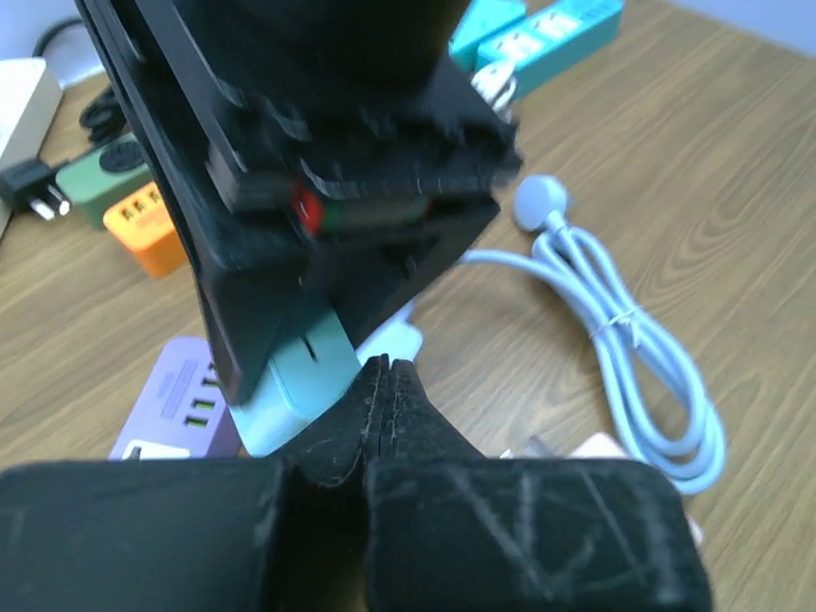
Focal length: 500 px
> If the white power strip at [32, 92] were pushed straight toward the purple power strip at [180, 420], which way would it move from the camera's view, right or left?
right
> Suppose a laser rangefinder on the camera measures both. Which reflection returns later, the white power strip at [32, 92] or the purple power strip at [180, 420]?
the white power strip
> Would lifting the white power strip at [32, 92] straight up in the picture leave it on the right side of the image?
no
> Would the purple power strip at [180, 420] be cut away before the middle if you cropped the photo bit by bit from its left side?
yes
